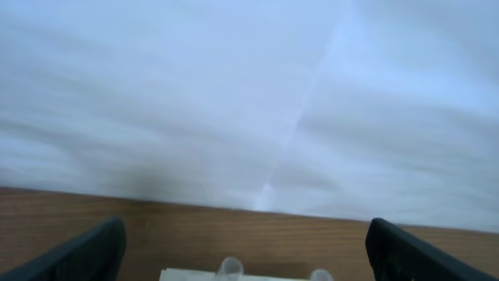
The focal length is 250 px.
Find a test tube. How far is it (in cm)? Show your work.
Position in the image: (231, 269)
Endpoints: (219, 268), (242, 268)
Size in the image = 242 − 219 = 23 px
True size ≈ 2.2 cm
Distance = focal length × true size / size in the image = 250 × 2.2 / 23 = 23.9 cm
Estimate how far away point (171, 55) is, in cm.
23.7
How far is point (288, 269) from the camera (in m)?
0.325
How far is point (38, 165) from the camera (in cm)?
31.2
